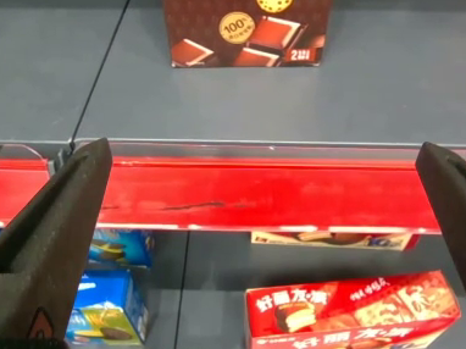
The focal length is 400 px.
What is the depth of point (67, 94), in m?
0.23
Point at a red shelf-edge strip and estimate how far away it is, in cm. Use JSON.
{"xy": [253, 195], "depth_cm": 21.9}
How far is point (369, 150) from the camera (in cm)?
20.6
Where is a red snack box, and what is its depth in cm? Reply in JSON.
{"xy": [350, 311], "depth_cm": 46.8}
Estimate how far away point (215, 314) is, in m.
0.57
